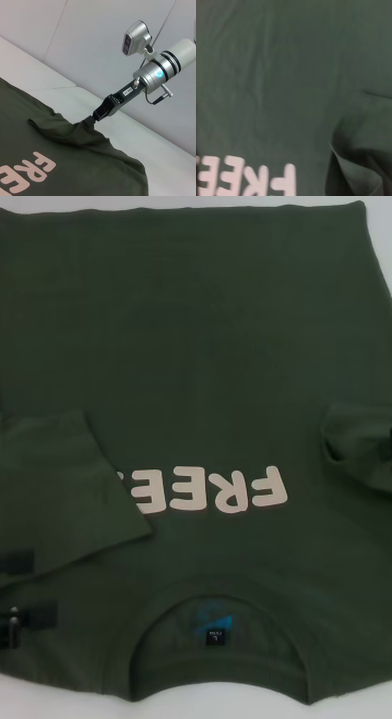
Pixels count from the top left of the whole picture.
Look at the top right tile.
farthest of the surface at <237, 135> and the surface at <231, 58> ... the surface at <231, 58>
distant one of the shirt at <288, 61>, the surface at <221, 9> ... the surface at <221, 9>
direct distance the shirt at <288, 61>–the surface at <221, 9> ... 20.4 cm
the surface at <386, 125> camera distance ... 24.1 cm
